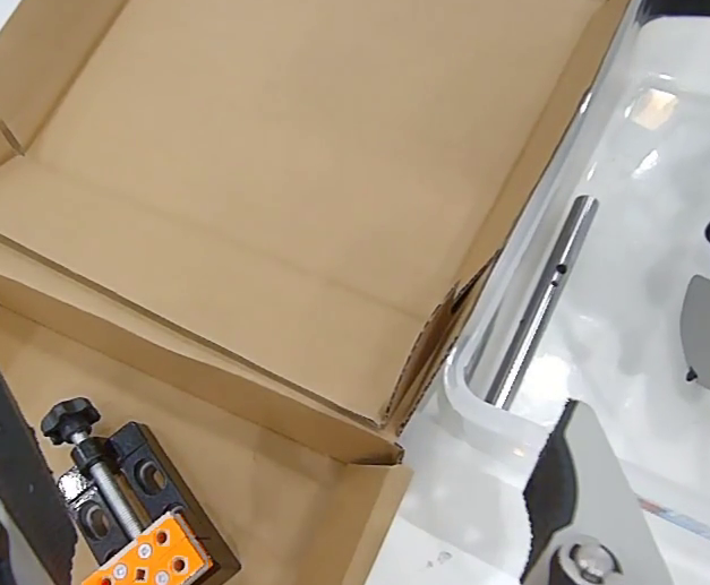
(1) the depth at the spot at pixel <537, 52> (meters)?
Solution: It's 0.328 m away.
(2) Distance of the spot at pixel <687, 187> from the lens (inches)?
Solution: 13.7 in.
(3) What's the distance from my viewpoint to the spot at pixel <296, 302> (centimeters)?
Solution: Looks like 27.6 cm.
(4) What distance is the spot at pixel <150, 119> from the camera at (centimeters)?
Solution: 35.2 cm from the camera.
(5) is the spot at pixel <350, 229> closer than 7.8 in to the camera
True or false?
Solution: false
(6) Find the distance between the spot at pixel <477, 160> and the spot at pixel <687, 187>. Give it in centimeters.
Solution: I'd say 13.6 cm.
